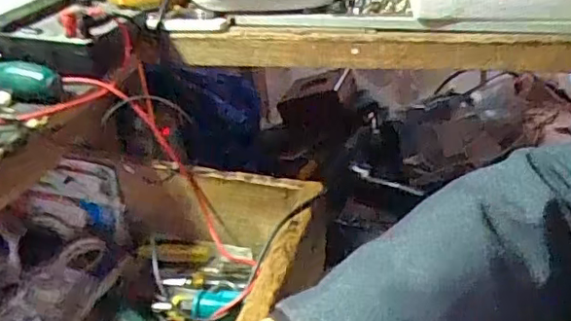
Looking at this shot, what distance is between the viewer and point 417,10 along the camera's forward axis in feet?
1.795

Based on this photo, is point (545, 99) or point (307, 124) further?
point (307, 124)

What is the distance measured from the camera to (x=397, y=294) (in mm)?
281

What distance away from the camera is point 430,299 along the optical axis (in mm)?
281

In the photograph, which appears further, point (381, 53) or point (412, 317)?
point (381, 53)

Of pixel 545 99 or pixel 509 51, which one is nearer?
pixel 509 51

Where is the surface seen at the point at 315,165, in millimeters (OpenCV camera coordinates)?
(50, 9, 953)

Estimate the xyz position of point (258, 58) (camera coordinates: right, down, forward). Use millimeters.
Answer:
(-27, -104, 593)

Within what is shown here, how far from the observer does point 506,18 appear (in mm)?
529

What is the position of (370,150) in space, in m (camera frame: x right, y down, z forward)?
(0.139, -0.017, 0.937)

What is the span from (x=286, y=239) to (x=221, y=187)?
0.113m

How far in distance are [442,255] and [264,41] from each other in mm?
348

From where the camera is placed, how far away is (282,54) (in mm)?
582

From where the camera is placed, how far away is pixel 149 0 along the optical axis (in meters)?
0.629

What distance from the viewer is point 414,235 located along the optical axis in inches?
12.03

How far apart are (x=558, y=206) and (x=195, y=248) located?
36.9 centimetres

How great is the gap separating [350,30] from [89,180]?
0.954ft

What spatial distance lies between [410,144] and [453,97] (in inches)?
4.68

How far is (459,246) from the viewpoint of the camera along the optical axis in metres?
0.294

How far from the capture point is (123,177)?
1.839 ft

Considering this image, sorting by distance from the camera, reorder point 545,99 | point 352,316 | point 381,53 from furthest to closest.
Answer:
point 545,99 > point 381,53 > point 352,316

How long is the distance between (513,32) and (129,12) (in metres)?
0.374

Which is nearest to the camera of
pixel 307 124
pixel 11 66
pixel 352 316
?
pixel 352 316
